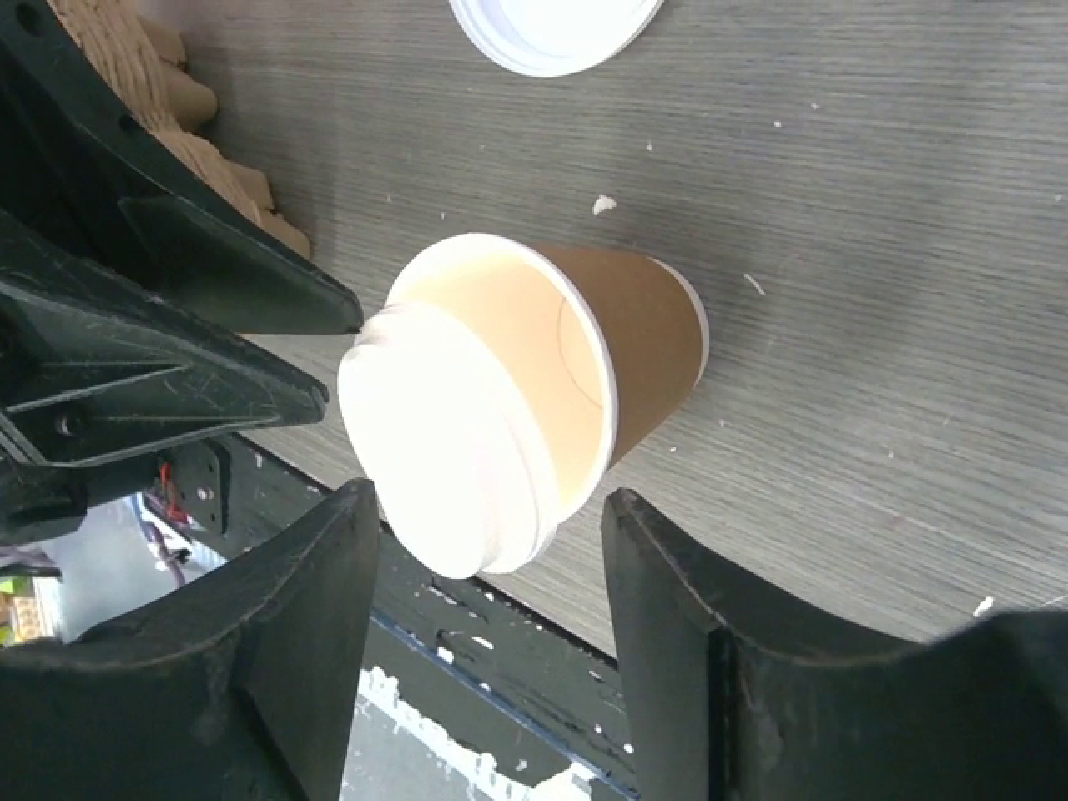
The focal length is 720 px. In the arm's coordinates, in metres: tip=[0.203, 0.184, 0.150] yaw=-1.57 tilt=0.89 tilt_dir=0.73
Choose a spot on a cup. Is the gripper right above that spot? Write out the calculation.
Cup: pixel (639, 334)
Going straight down, the gripper lands at: (612, 441)
Error right in the image ≈ -0.007 m (measured in the arm's xy plane; from this camera angle, the point appears right of the landing spot)
Error up in the image ≈ 0.024 m
Image right, in the arm's axes = (cos(yaw), sin(yaw)) = (cos(-1.57), sin(-1.57)) = (0.001, -1.000)
Image up, in the arm's axes = (-sin(yaw), cos(yaw)) = (1.000, 0.001)
Move = error right × image right + error up × image up = -0.007 × (0.001, -1.000) + 0.024 × (1.000, 0.001) = (0.024, 0.007) m
New position = tip + move = (0.203, 0.184) + (0.024, 0.007) = (0.227, 0.191) m
Length of the move = √(0.024² + 0.007²) = 0.025 m
Lined up (within 0.02 m)? 0.025 ≥ 0.02, so no
